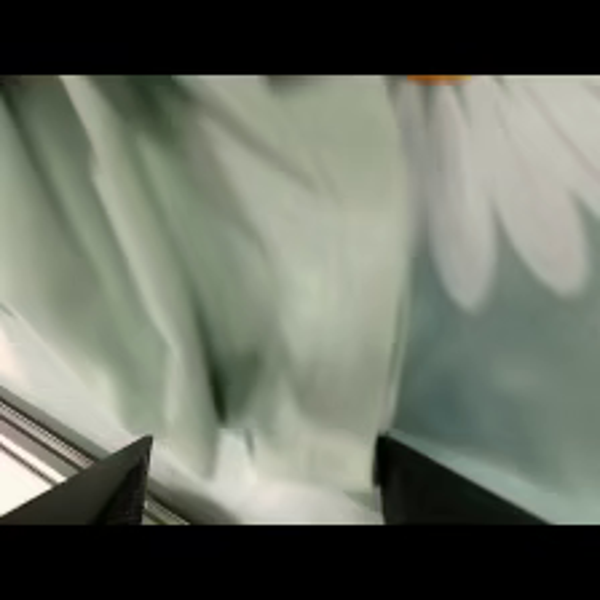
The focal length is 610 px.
Query: Compute the norm of the vector from the surface at 121,470 to the surface at 507,156. A rough figure will do.
Result: About 5 in.
Query: What depth would a depth sensor at the camera report for the surface at 462,220? A rough figure will do.
Result: Estimated at 5 in.
Query: How far off is the surface at 79,494 from the surface at 555,253? A rough figure will do.
Result: I get 5 in.
Query: Tell me the distance from the viewpoint to the surface at 488,341. A rough figure will do.
Result: I'd estimate 5 in.
